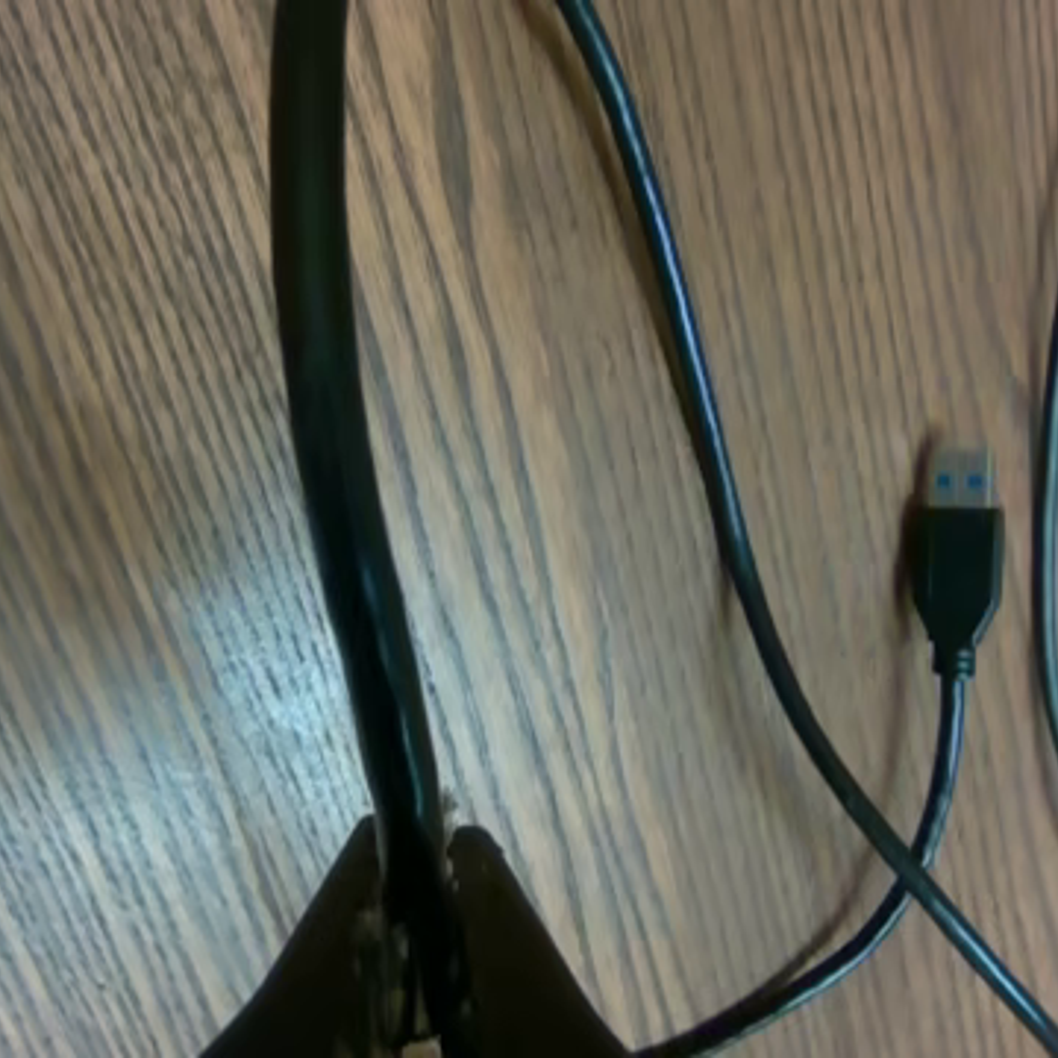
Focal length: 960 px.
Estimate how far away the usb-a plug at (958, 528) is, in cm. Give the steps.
True span ~ 4.7 cm
Opposite edges: (958, 445), (958, 656)
Span in the image = 656 - 445 = 211 px
Distance from the camera = focal length * true span / span in the image = 960 * 4.7 / 211 = 21.4 cm
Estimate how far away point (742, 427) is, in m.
0.18
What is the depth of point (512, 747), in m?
0.18
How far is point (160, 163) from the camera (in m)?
0.14
